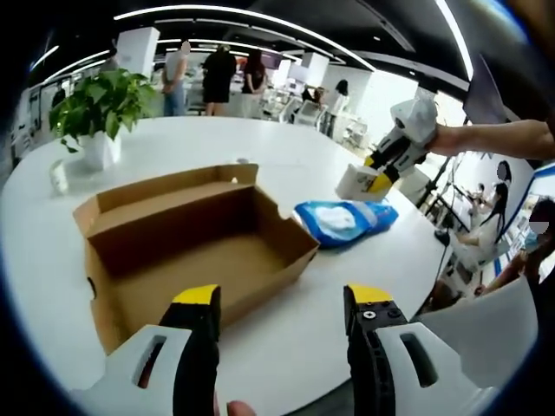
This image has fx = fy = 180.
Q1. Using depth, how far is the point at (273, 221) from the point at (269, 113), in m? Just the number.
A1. 3.32

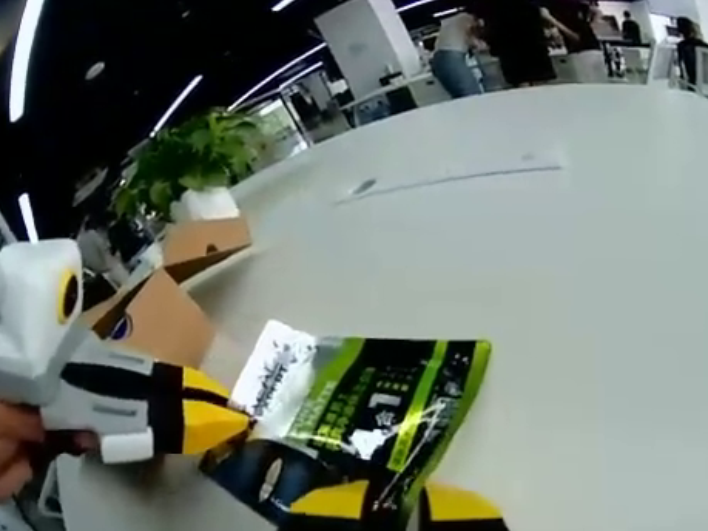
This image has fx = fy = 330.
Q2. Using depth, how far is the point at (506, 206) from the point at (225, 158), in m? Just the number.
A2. 0.60

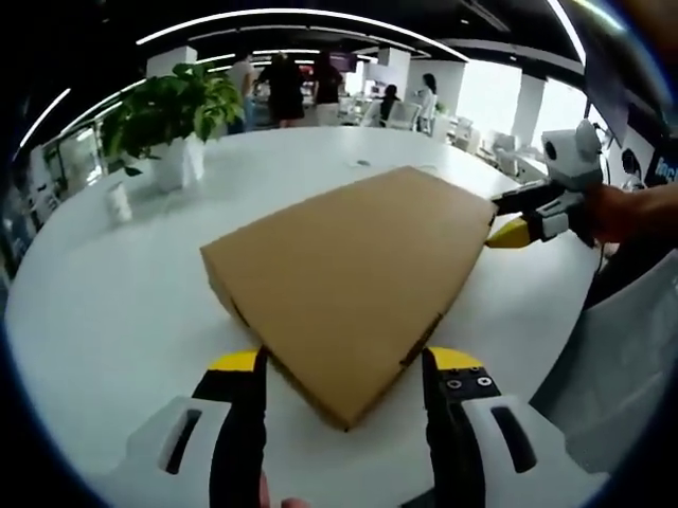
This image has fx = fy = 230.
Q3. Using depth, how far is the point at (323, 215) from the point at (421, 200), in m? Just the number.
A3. 0.10

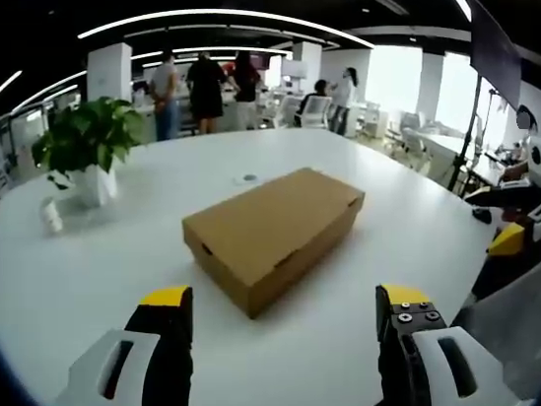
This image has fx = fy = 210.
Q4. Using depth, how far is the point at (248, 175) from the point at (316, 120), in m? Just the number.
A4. 2.81

